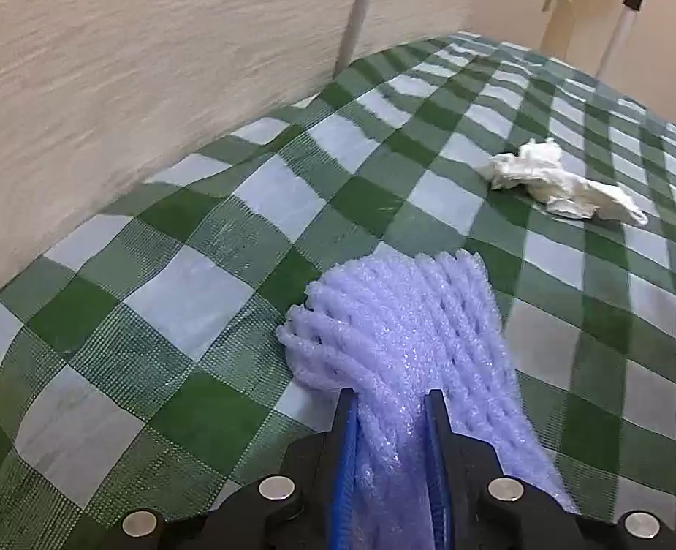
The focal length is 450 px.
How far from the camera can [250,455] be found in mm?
119

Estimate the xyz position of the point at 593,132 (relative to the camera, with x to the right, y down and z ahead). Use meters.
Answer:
(0.220, -0.128, 0.334)

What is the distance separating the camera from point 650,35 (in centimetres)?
98.9

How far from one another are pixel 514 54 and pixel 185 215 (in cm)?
42.1

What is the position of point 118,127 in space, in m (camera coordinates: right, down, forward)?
(-0.094, -0.062, 0.168)

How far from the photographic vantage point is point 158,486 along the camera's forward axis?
0.10 metres

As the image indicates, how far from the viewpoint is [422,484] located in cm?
10.6

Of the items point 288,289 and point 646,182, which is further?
point 646,182

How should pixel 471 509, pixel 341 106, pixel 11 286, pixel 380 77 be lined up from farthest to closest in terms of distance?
pixel 380 77 > pixel 341 106 > pixel 11 286 > pixel 471 509

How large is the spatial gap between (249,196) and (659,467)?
194 mm

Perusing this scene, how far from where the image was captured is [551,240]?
21.0cm

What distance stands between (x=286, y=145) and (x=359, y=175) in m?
0.04

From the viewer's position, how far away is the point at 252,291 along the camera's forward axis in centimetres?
14.9

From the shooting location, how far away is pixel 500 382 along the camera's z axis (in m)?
0.14

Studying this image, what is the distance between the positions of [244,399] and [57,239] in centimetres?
10.9

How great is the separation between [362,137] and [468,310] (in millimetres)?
115

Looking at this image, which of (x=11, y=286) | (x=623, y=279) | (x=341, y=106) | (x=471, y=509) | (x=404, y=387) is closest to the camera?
(x=471, y=509)

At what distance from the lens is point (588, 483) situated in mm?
128

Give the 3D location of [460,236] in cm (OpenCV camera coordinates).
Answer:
(5.5, -1.8, 19.7)

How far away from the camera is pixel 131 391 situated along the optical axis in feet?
0.39

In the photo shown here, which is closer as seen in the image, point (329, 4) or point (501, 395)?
point (501, 395)

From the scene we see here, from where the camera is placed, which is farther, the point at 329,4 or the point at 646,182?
the point at 646,182

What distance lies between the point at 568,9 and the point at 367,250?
1421 mm
